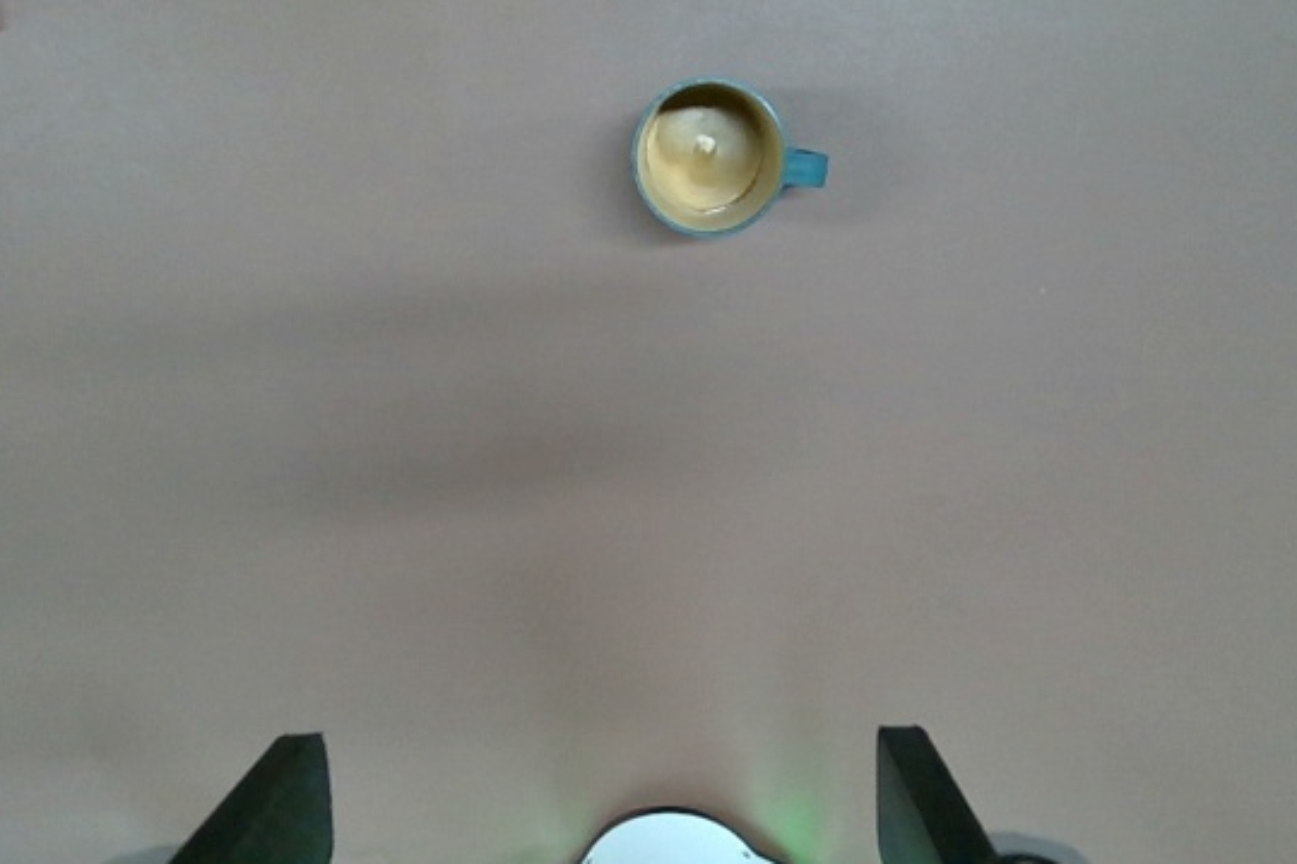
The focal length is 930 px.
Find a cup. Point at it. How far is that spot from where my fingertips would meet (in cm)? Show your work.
Where the fingertips would meet: pixel (603, 747), depth ≈ 16.4 cm
Cup: pixel (715, 162), depth ≈ 57.2 cm
Ahead = object depth - fingertip depth = 57.2 - 16.4 = 40.8 cm
Right of the fingertips ≈ 4.2 cm
Down from the fingertips ≈ -21.1 cm
Distance = sqrt(ahead^2 + right^2 + down^2) = sqrt(40.8^2 + 4.2^2 + (-21.1)^2) = 46.1 cm
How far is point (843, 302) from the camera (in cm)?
59.9
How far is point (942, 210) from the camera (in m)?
0.58
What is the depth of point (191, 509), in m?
0.66
